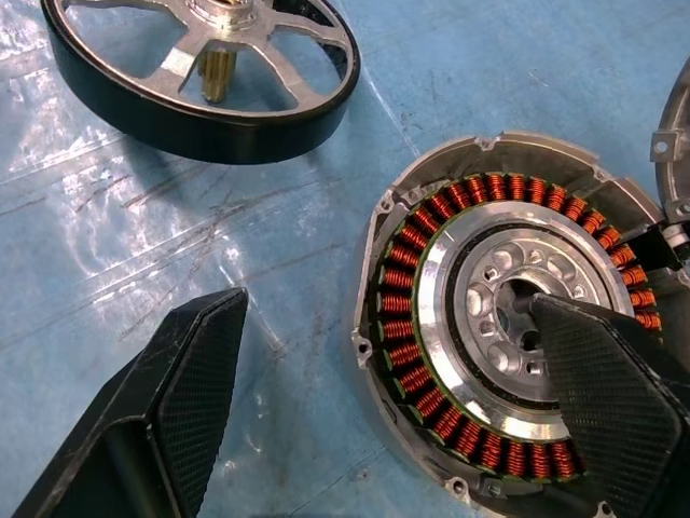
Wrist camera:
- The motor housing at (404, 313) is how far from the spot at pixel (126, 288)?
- roughly 7 centimetres
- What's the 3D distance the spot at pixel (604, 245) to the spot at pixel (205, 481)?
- roughly 12 centimetres
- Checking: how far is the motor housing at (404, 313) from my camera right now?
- roughly 11 centimetres
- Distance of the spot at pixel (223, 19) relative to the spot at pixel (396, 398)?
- roughly 11 centimetres
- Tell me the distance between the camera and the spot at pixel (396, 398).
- roughly 11 centimetres
